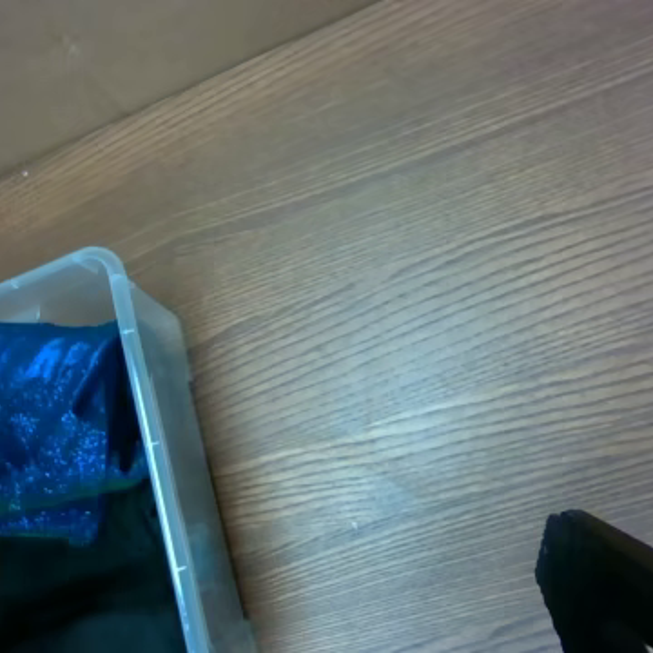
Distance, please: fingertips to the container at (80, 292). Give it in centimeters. About 40.6 centimeters
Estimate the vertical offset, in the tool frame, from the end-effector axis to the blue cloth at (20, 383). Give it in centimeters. 13.8 centimeters down
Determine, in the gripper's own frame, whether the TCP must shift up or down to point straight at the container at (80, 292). Down
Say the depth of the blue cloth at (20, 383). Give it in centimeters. About 41.3 centimeters
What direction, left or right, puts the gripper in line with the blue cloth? Left
